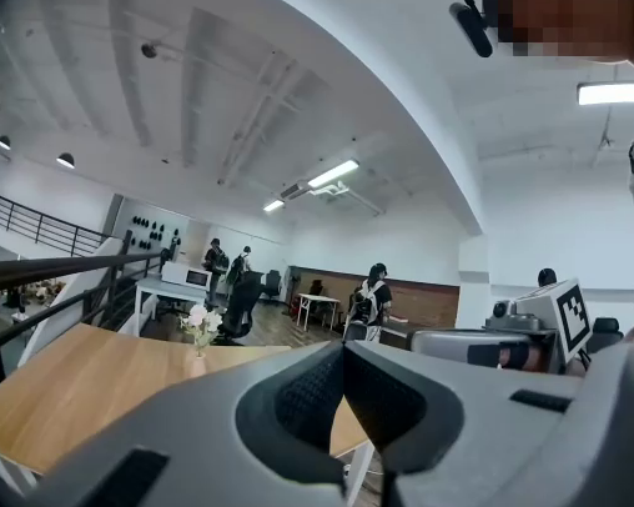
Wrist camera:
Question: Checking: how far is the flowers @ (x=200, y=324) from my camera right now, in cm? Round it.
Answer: 58 cm

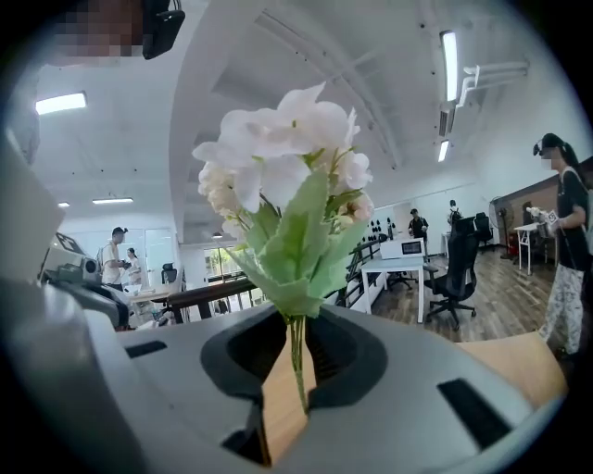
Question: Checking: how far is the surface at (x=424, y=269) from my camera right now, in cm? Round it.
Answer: 121 cm

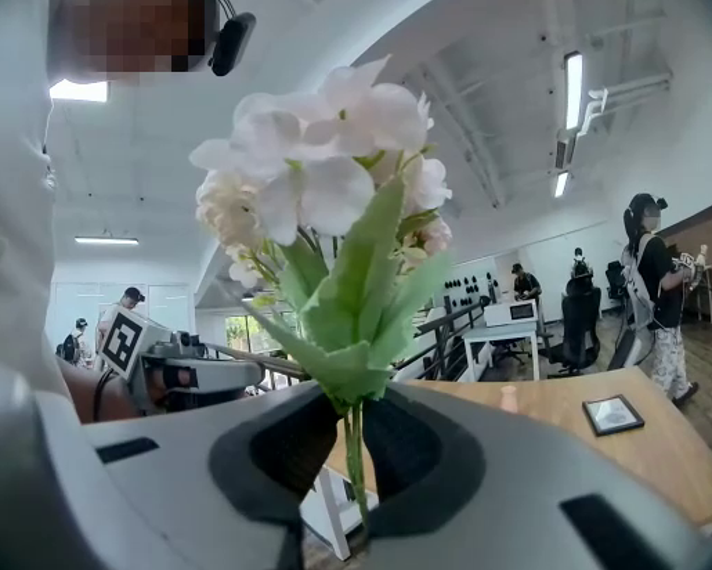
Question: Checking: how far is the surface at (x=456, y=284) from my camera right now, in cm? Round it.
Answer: 723 cm

